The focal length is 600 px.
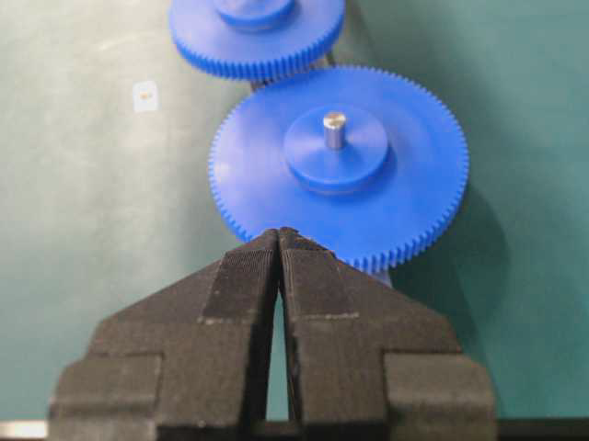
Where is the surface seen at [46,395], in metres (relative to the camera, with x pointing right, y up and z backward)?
(-0.140, -0.095, -0.342)

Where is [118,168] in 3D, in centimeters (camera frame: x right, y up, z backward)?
(-12.5, 4.4, -43.3)

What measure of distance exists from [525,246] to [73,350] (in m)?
0.281

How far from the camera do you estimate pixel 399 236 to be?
1.036ft

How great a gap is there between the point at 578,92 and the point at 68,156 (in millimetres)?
376

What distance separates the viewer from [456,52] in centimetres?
46.7

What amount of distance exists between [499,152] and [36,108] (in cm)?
35.4

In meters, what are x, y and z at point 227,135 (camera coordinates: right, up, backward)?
(-0.039, 0.058, -0.367)

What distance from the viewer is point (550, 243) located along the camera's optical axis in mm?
367

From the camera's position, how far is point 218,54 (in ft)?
1.249

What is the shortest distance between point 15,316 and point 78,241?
62mm

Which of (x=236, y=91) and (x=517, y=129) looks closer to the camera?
(x=517, y=129)

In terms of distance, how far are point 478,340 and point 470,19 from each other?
280mm

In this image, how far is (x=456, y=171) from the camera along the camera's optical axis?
1.099 feet

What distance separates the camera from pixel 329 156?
0.337 metres

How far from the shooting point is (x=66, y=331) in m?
0.363

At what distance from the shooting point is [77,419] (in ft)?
0.243

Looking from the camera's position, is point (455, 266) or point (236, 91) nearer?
point (455, 266)

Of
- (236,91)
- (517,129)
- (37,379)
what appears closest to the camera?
(37,379)

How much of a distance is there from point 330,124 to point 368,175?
0.035 meters

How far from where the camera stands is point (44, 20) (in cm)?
53.8

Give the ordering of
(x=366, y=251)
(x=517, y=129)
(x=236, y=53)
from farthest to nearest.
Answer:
(x=517, y=129) > (x=236, y=53) > (x=366, y=251)

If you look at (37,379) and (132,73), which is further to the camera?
(132,73)
